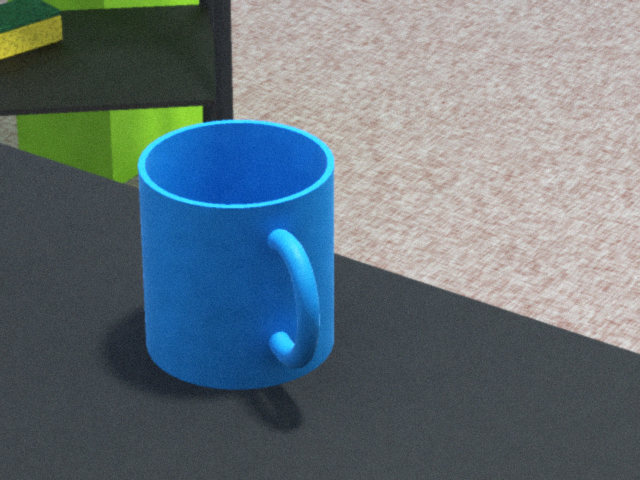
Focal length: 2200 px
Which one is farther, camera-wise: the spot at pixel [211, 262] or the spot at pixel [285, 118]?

The spot at pixel [285, 118].

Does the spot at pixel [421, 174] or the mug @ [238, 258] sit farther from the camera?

The spot at pixel [421, 174].

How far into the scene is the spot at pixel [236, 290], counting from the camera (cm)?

~98.0 centimetres.

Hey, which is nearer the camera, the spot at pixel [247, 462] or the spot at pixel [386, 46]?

The spot at pixel [247, 462].

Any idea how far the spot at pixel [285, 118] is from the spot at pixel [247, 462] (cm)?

~187.0 centimetres.

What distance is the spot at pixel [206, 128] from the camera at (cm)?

~103.3 centimetres.

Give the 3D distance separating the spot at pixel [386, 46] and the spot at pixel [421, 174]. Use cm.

~38.7 centimetres.

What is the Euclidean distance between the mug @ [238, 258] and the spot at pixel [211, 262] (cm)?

~1.2 centimetres.

